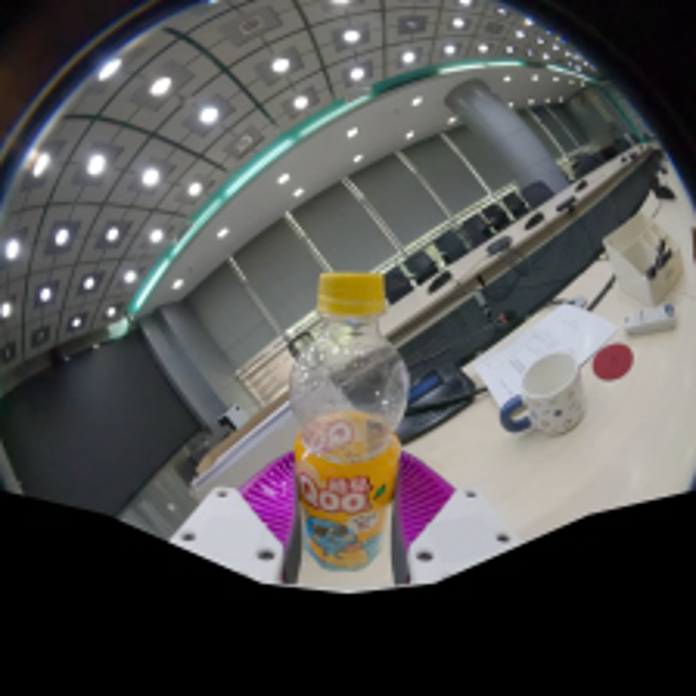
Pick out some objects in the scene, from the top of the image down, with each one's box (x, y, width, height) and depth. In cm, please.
- black office chair: [522, 180, 31, 31]; 231.5 cm
- black office chair: [503, 193, 25, 28]; 451.7 cm
- black office chair: [482, 205, 28, 28]; 460.7 cm
- black office chair: [460, 214, 34, 38]; 455.7 cm
- black office chair: [435, 230, 31, 34]; 432.1 cm
- black office chair: [404, 252, 34, 34]; 464.3 cm
- black office chair: [385, 267, 28, 37]; 469.5 cm
- white paper sheet: [472, 304, 146, 103]; 39.3 cm
- white mug: [500, 354, 84, 81]; 25.1 cm

